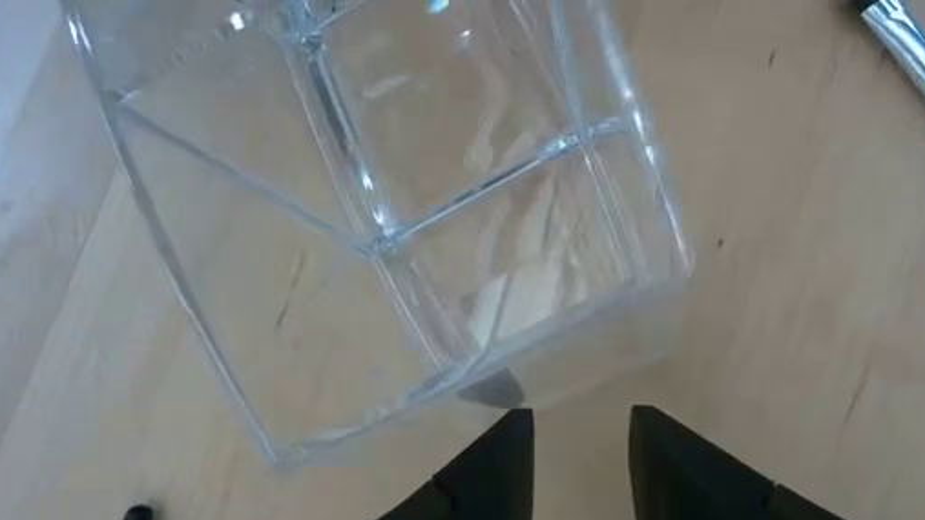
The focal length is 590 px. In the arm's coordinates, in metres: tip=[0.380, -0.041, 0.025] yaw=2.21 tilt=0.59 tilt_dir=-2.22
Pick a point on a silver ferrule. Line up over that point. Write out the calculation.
Silver ferrule: pixel (914, 55)
Where the gripper would land: (581, 443)
Offset right in the picture ≈ 0.081 m
Offset up in the picture ≈ 0.087 m
Picture right, in the arm's axes = (cos(yaw), sin(yaw)) = (cos(2.21), sin(2.21)) = (-0.597, 0.803)
Picture up, in the arm's axes = (-sin(yaw), cos(yaw)) = (-0.803, -0.597)
Move = offset right * picture right + offset up * picture up = 0.081 * (-0.597, 0.803) + 0.087 * (-0.803, -0.597) = (-0.118, 0.013) m
New position = tip + move = (0.380, -0.041) + (-0.118, 0.013) = (0.262, -0.028) m
Distance to move = sqrt((-0.118)^2 + 0.013^2) = 0.119 m
Lined up before moving (within 0.02 m)? 0.119 >= 0.02, so no
